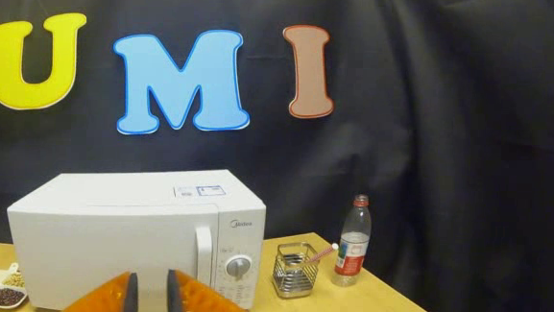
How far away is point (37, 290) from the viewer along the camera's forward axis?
1.220 feet

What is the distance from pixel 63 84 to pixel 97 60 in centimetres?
12.0

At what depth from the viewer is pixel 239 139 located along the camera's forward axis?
33.18 inches

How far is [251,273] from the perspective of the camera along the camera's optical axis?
48.1 centimetres

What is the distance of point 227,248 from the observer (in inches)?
17.99

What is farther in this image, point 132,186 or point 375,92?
point 375,92

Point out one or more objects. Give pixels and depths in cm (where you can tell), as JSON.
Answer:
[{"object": "bottle", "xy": [353, 241], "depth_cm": 60.1}, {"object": "wire basket", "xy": [295, 269]}]

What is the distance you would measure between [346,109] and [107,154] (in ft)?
2.281

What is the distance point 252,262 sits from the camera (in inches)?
18.83

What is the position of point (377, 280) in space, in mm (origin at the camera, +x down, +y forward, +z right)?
(304, 632, 251)

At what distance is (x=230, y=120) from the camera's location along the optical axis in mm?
826

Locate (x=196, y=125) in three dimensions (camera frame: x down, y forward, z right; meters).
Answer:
(-0.093, 0.801, -0.209)

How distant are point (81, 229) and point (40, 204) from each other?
0.282 feet

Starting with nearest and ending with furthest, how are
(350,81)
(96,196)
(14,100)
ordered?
(96,196), (14,100), (350,81)

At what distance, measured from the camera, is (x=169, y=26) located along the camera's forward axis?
2.458ft

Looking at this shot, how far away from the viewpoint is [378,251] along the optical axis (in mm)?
969

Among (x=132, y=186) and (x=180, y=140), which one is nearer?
(x=132, y=186)

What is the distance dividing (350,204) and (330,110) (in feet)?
1.032
